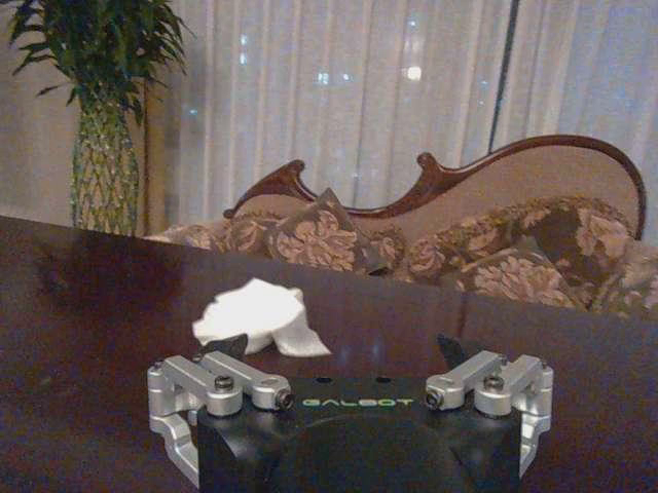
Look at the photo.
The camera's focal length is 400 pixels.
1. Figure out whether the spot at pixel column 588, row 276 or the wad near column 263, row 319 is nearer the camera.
wad near column 263, row 319
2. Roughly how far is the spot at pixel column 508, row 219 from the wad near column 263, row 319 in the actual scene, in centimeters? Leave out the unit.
130.1
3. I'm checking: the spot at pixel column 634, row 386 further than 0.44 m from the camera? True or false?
false
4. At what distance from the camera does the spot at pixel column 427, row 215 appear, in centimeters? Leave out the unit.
169.0
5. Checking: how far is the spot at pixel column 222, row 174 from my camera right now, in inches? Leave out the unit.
103.0
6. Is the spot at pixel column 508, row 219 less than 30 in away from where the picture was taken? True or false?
false
